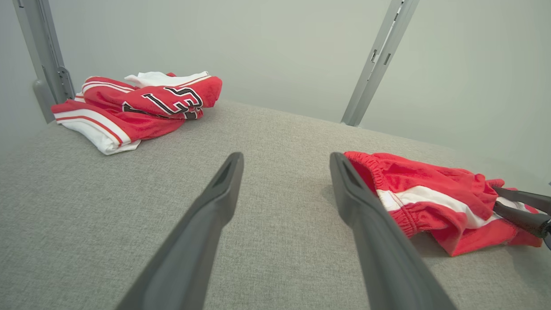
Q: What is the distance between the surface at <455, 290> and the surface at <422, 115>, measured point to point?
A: approximately 28.6 in
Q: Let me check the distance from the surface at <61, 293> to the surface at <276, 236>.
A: approximately 6.8 in
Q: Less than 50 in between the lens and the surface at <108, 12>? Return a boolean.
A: true
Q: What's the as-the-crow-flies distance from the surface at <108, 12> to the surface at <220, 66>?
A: approximately 13.6 in
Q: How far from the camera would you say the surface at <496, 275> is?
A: approximately 9.2 in
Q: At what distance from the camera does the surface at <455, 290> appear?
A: approximately 8.4 in
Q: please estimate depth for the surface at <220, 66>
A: approximately 27.1 in
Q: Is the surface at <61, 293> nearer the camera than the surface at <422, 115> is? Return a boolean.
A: true
